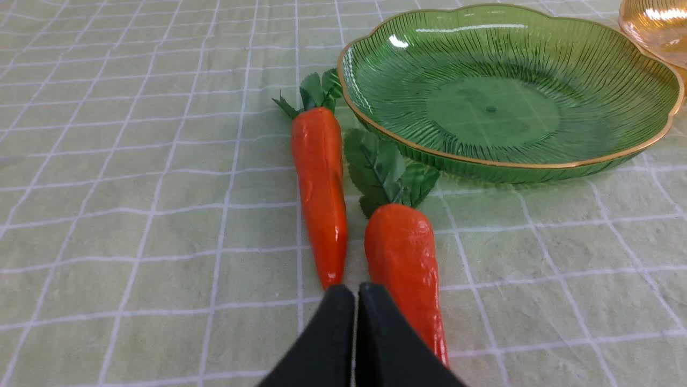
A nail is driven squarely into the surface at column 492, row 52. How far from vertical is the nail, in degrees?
approximately 30 deg

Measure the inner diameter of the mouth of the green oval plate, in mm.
approximately 226 mm

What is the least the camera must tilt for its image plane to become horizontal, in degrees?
approximately 48 deg

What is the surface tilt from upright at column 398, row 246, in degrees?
approximately 75 deg

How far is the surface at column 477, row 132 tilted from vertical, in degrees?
approximately 89 deg

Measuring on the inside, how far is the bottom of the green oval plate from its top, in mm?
approximately 37 mm

